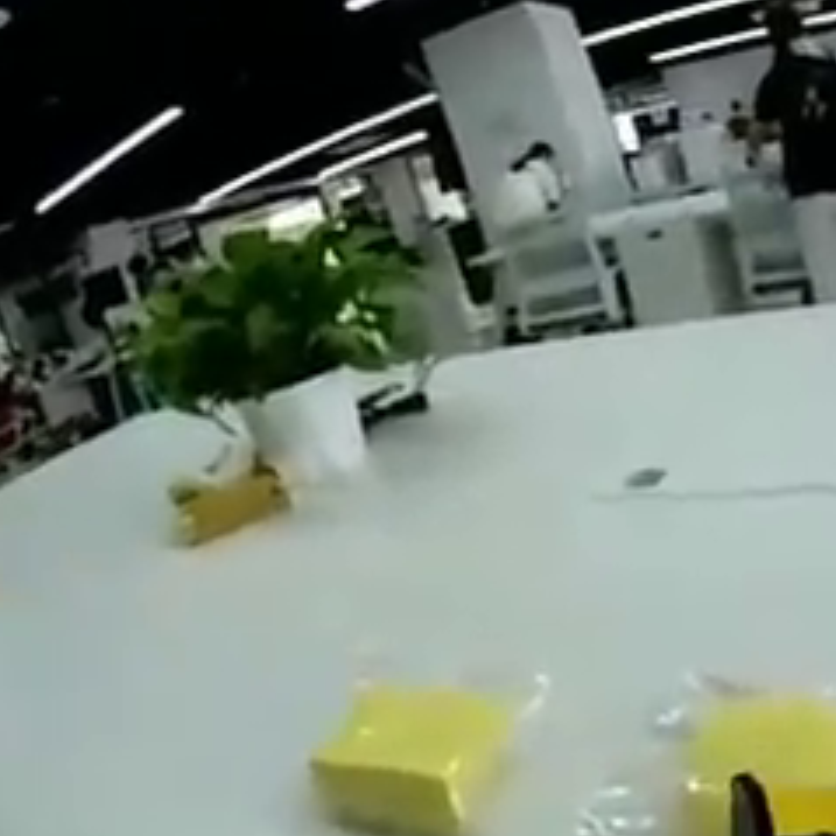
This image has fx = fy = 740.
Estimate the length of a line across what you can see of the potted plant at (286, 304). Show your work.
True size ≈ 26.2 cm
Edges: (238, 418), (320, 225)
Apparent size = √((320 − 238)² + (418 − 225)²) = 210 px
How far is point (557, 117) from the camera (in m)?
4.955
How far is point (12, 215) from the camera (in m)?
5.445
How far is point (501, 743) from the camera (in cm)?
35.2
